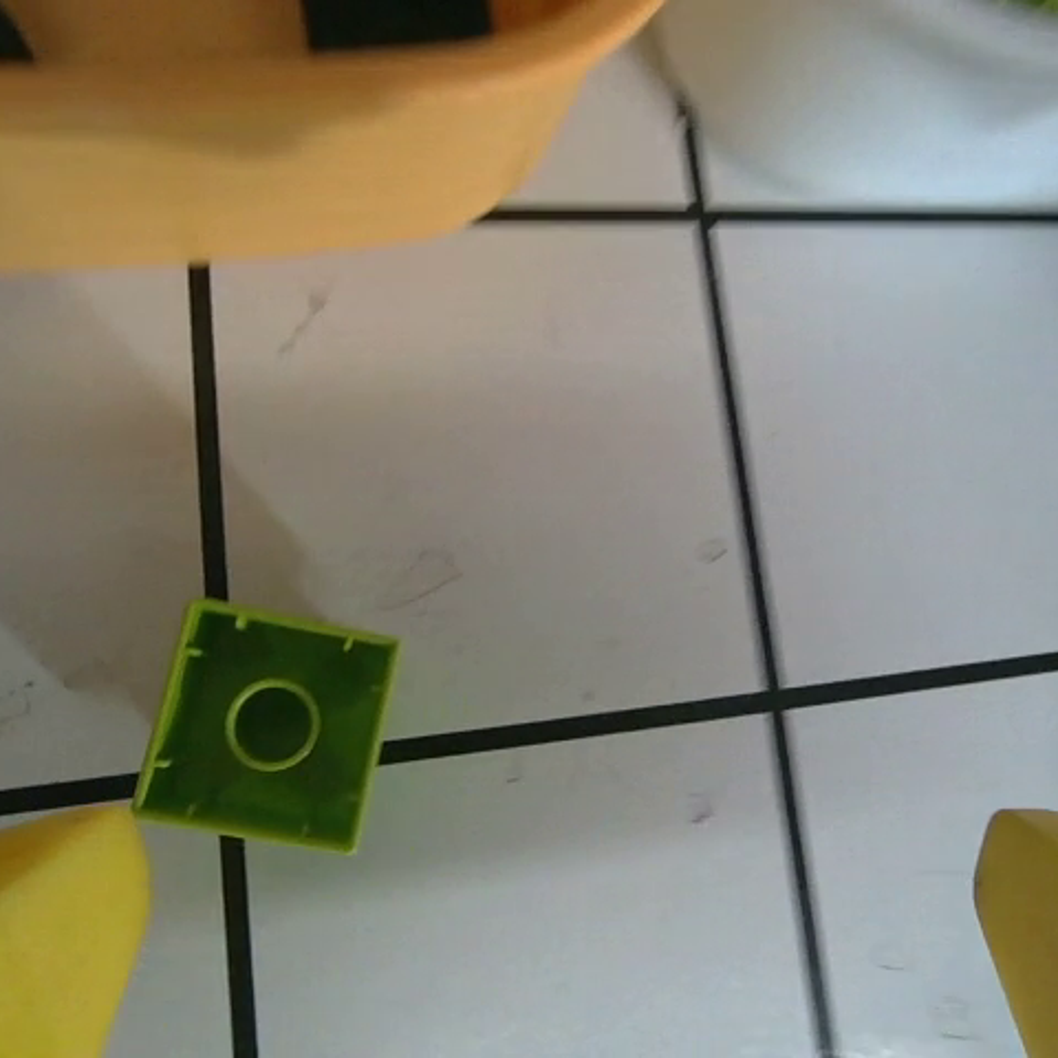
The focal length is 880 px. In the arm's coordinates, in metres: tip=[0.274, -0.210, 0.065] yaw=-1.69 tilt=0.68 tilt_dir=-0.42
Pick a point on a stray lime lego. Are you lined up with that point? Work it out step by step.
Stray lime lego: at (270, 724)
Spot straight below the gripper: (475, 792)
Offset right in the picture ≈ -0.034 m
Offset up in the picture ≈ 0.012 m
Picture right, in the arm's axes = (cos(yaw), sin(yaw)) = (cos(-1.69), sin(-1.69)) = (-0.119, -0.993)
Picture up, in the arm's axes = (-sin(yaw), cos(yaw)) = (0.993, -0.119)
Move = offset right × picture right + offset up × picture up = -0.034 × (-0.119, -0.993) + 0.012 × (0.993, -0.119) = (0.016, 0.032) m
Target = tip + move = (0.274, -0.210) + (0.016, 0.032) = (0.290, -0.178) m
Distance to move = √(0.016² + 0.032²) = 0.036 m
Lined up (within 0.02 m)? 0.036 ≥ 0.02, so no
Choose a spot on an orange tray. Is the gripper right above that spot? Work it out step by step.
Orange tray: at (245, 133)
Spot straight below the gripper: (475, 792)
Offset right in the picture ≈ -0.038 m
Offset up in the picture ≈ 0.082 m
Picture right, in the arm's axes = (cos(yaw), sin(yaw)) = (cos(-1.69), sin(-1.69)) = (-0.119, -0.993)
Picture up, in the arm's axes = (-sin(yaw), cos(yaw)) = (0.993, -0.119)
Move = offset right × picture right + offset up × picture up = -0.038 × (-0.119, -0.993) + 0.082 × (0.993, -0.119) = (0.086, 0.028) m
Target = tip + move = (0.274, -0.210) + (0.086, 0.028) = (0.360, -0.182) m
Distance to move = √(0.086² + 0.028²) = 0.090 m
Lined up (within 0.02 m)? 0.090 ≥ 0.02, so no
